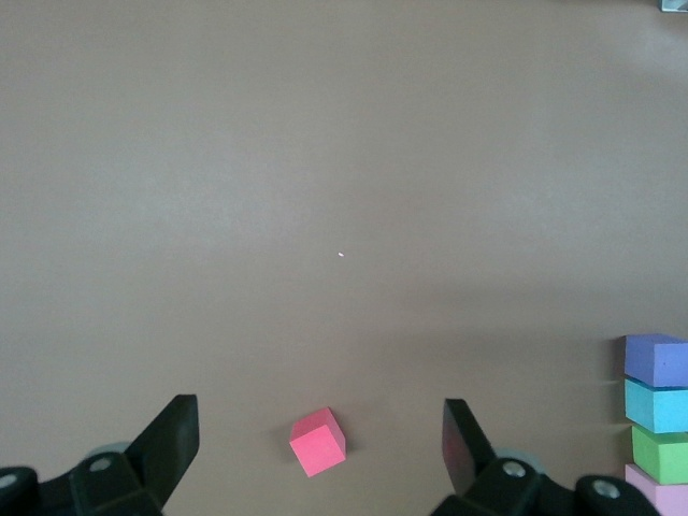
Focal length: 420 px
The depth of the red block at (318, 442) is 58.6 cm.
The real width of the red block at (318, 442) is roughly 7.6 cm.
